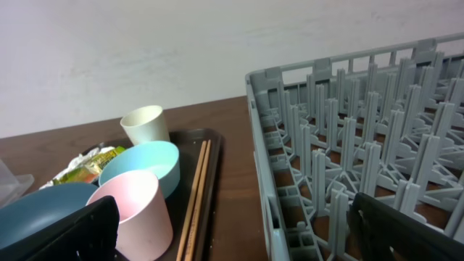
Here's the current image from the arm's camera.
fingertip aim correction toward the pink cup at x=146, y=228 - 8.1 cm left, then 10.9 cm down
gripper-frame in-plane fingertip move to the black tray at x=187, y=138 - 8.8 cm left, then 14.4 cm down
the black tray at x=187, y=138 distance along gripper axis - 35.4 cm
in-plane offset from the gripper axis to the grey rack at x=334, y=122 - 14.7 cm right, then 5.8 cm down
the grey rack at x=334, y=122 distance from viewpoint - 33.3 cm
